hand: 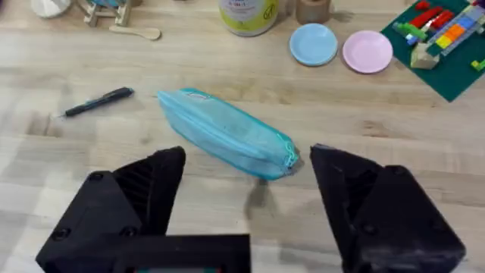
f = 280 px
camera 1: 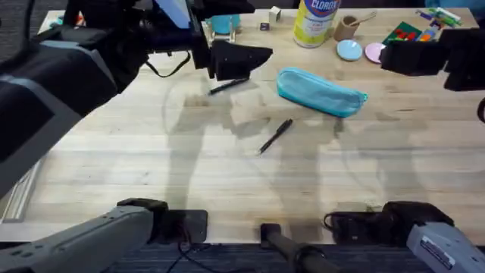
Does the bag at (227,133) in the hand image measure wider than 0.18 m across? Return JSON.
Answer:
{"answer": false}
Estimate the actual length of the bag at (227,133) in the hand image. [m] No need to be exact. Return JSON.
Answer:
{"answer_m": 0.24}
